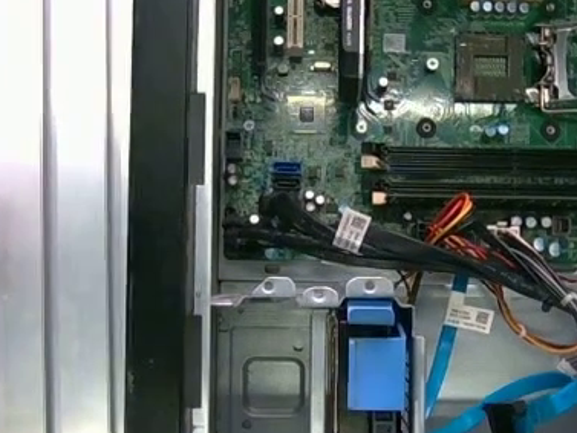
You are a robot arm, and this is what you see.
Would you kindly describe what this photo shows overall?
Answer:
The photo looks down into an open desktop computer case, with a green motherboard filling the upper right. Black cable bundles and several coloured wires run across the lower edge of the board, with bright blue cables at the lower right. Below the board are metal bays and a blue plastic part, and a black strip and silver metal panels run down the left side.
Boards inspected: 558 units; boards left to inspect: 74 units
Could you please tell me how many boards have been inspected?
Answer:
558 units.
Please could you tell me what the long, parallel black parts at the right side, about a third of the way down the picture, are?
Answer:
Memory (RAM) slots.
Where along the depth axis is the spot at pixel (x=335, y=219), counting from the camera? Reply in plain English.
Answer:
The distance from the camera to the spot at pixel (x=335, y=219) is 36.0 centimeters.
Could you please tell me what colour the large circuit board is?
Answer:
The large circuit board is green.
